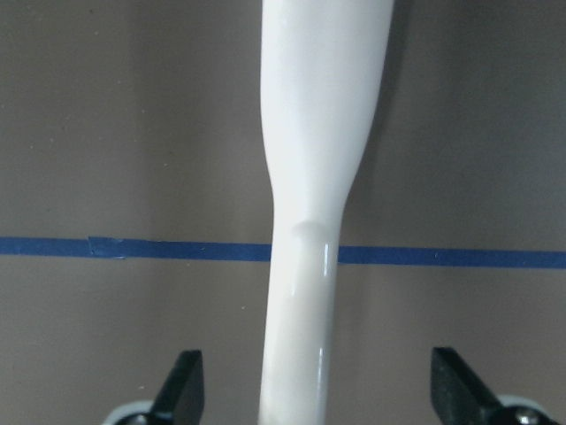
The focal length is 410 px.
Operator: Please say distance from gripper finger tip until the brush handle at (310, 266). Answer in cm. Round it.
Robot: 5 cm
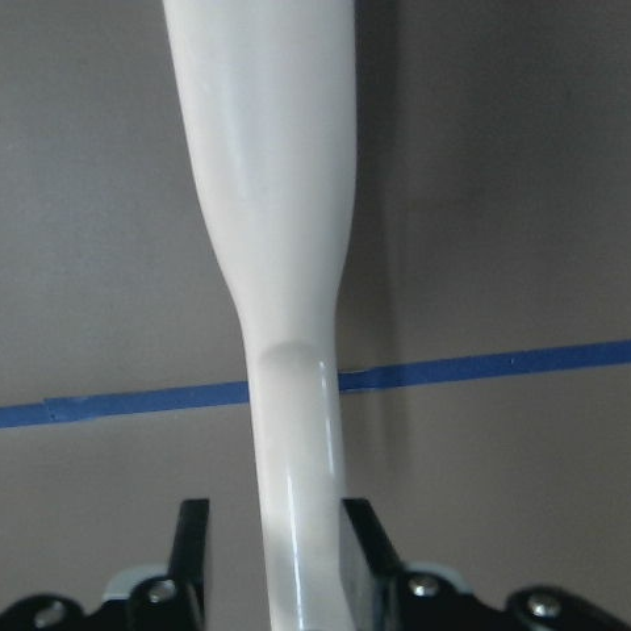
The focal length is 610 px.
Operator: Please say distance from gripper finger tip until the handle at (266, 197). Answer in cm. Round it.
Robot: 9 cm
